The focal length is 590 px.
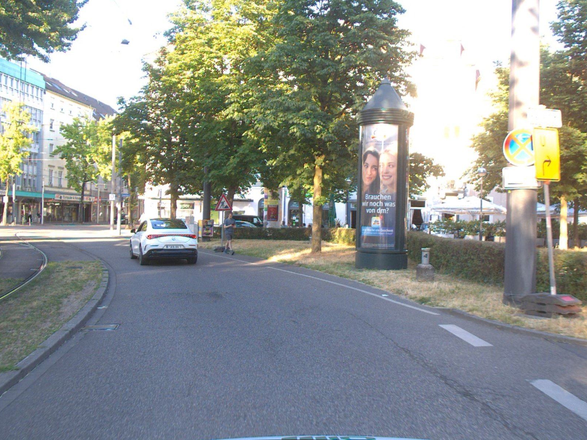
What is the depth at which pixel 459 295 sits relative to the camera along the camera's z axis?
1096cm

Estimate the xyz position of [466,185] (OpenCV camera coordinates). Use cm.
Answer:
(1674, -316, 5705)

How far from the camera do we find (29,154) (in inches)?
2792

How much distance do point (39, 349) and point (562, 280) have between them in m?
8.58

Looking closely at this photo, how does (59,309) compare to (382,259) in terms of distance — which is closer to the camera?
(59,309)

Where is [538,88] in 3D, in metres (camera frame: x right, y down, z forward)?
(9.26, -4.75, 22.32)

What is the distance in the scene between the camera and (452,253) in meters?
14.8

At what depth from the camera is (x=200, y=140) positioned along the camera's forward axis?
31.2m

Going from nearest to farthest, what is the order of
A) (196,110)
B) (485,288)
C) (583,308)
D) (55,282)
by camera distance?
(583,308), (485,288), (55,282), (196,110)

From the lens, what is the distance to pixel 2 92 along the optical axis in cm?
7413

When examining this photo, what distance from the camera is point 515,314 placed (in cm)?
884

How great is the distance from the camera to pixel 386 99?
1702cm

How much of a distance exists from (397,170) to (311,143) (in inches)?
208

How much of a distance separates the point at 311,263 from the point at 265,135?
16.7 ft

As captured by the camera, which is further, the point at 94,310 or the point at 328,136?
the point at 328,136

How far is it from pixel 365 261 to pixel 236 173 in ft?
43.5

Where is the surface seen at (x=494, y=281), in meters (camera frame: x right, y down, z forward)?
(4.37, 1.27, 12.84)

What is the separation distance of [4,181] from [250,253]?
61.5 metres

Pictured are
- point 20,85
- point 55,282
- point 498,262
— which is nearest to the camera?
point 498,262

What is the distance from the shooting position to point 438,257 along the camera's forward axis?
16597mm

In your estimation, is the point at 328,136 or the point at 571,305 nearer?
the point at 571,305

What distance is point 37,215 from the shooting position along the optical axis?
79.5 meters

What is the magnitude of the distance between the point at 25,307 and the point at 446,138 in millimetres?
57514
